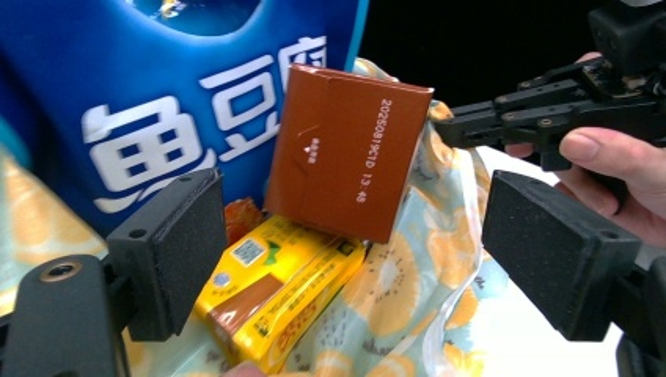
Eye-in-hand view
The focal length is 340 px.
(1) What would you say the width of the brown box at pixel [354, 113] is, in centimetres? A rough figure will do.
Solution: A gripper closing on the brown box at pixel [354, 113] needs an opening of about 5 cm.
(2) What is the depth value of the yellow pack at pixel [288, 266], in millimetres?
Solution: From the viewpoint of this photo, the yellow pack at pixel [288, 266] is 129 mm away.
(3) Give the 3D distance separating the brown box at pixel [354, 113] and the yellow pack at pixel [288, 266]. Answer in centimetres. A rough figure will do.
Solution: The brown box at pixel [354, 113] and the yellow pack at pixel [288, 266] are 6 cm apart.
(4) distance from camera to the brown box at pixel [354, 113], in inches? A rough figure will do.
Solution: The brown box at pixel [354, 113] lies at roughly 5 in from the camera.
